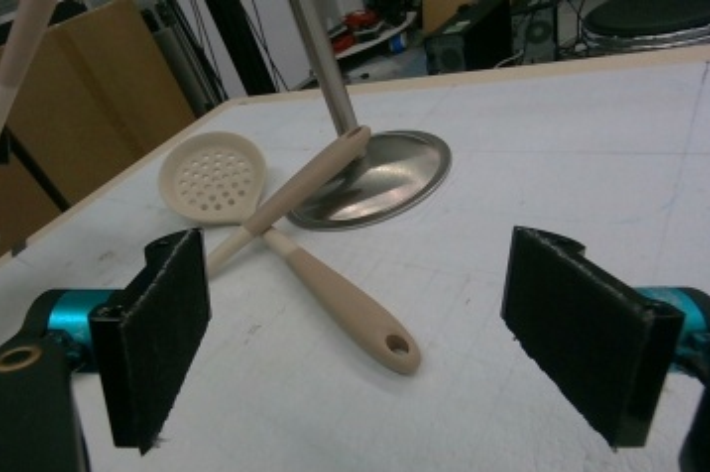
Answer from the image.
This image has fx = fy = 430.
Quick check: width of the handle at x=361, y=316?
2.1 centimetres
